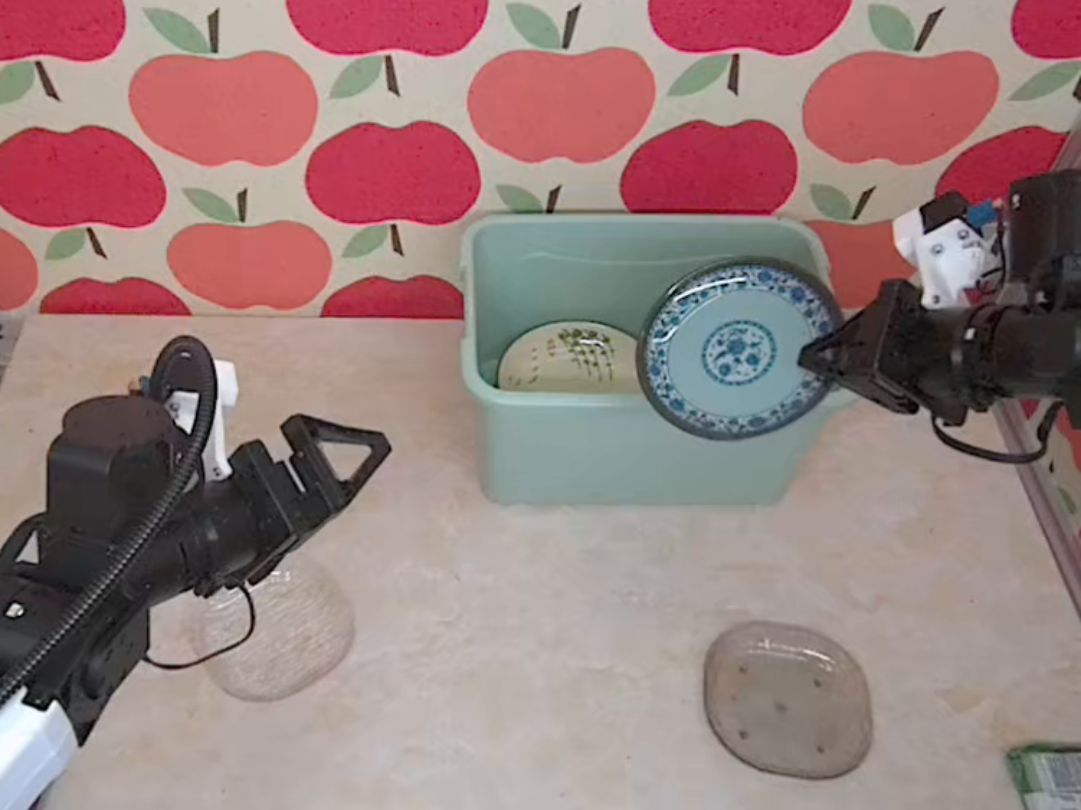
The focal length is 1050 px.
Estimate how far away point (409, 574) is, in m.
1.033
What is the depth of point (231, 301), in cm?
125.6
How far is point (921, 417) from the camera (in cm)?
67.7
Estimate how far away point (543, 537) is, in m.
1.056
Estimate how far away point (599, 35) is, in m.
1.009
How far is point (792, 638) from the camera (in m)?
0.972
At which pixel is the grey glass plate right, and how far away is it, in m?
(783, 697), 0.941 m
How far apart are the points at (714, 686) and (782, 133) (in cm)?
56.6
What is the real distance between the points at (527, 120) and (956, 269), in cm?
50.3
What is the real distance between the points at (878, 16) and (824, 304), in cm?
39.8
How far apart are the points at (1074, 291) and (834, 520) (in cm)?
53.7
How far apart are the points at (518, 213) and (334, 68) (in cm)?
26.0
